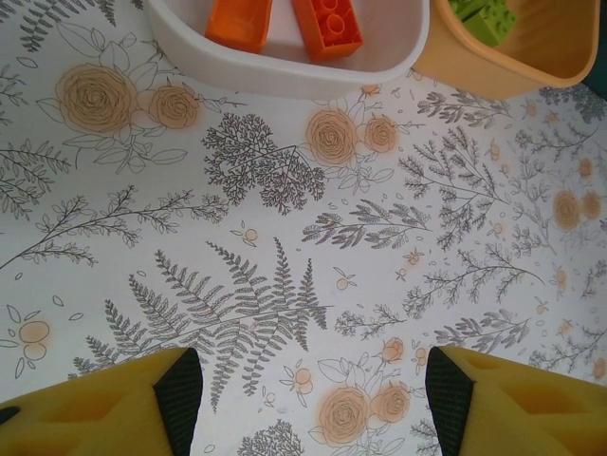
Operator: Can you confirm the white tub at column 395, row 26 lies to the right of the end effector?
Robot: yes
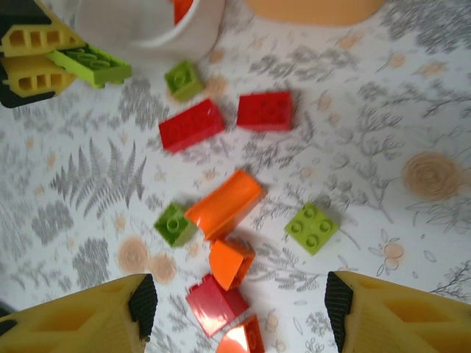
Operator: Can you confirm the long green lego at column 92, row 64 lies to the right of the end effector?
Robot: no
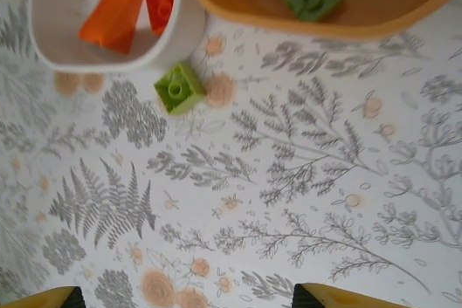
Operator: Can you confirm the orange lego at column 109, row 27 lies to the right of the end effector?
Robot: no
